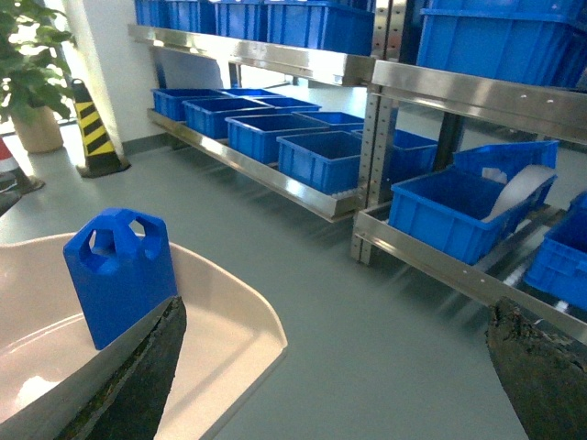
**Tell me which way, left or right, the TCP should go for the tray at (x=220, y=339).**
left

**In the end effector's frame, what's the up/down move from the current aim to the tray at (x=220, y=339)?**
down 11.9 cm

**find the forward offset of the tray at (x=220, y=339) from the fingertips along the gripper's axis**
9.9 cm

